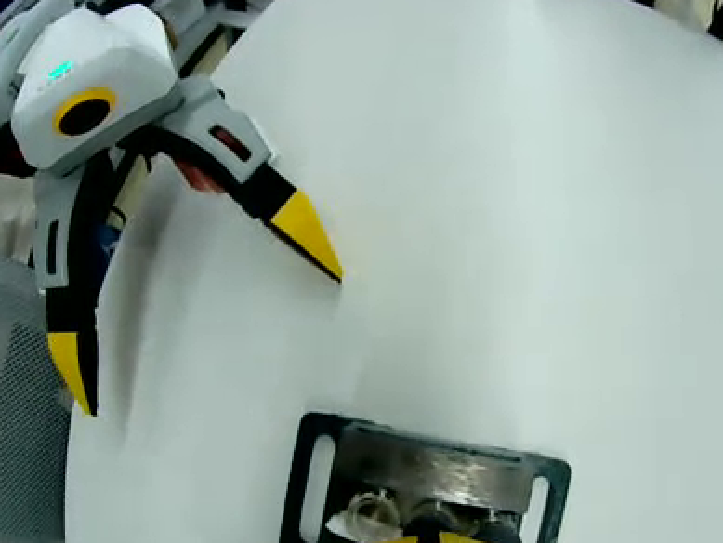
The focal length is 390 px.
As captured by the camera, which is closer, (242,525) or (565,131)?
(242,525)

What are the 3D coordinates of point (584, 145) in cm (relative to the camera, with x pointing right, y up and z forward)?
(14.4, 9.2, 22.8)

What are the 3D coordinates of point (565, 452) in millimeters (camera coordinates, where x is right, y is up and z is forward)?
(100, -87, 160)

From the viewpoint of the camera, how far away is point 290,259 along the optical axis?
0.22 meters

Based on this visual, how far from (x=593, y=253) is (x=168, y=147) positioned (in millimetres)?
236

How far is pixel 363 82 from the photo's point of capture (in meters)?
0.28

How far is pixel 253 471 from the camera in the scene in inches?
7.17

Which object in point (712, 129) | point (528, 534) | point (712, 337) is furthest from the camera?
point (712, 129)

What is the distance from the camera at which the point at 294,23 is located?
333mm

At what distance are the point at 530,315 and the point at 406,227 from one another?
0.08 meters

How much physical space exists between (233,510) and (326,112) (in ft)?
0.85

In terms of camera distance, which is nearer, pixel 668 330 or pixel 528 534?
pixel 528 534

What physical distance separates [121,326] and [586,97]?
0.37 m

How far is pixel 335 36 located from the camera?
1.016 ft

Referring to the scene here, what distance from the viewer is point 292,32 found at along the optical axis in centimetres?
32.4

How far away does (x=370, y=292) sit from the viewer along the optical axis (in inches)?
8.21

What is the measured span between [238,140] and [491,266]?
5.70 inches

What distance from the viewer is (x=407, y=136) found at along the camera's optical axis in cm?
24.7

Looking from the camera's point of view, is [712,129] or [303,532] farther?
[712,129]

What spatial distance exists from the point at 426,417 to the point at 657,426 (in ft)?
0.42

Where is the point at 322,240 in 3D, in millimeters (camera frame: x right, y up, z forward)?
(-19, 15, 190)

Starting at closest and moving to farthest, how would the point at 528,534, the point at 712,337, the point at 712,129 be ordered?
1. the point at 528,534
2. the point at 712,337
3. the point at 712,129

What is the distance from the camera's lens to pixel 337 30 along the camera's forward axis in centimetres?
31.3
